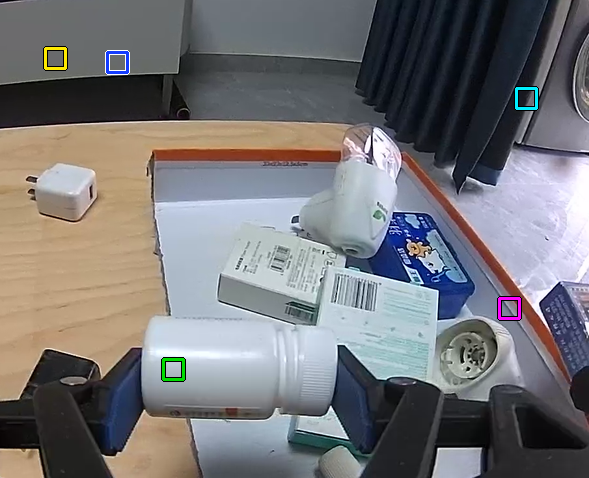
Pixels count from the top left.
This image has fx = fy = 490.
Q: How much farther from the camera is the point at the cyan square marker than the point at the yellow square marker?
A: about 19.1 centimeters
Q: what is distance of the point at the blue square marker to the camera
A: about 106.4 centimeters
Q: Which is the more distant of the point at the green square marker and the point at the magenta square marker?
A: the point at the magenta square marker
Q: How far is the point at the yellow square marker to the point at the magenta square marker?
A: about 107.8 centimeters
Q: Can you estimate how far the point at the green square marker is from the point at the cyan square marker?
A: about 131.1 centimeters
